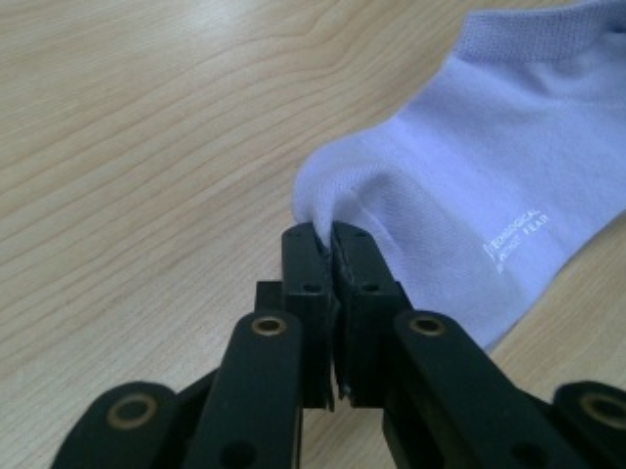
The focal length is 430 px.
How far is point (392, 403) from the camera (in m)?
0.08
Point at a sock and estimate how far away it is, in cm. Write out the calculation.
Location: (540, 141)
Edges: (436, 74), (586, 241)
Apparent span = √((586 − 436)² + (241 − 74)²) = 224 px
Real span ≈ 8.9 cm
Depth = focal length × real span / apparent span = 430 × 8.9 / 224 = 17.1 cm
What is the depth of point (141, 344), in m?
0.14
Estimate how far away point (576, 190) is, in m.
0.17
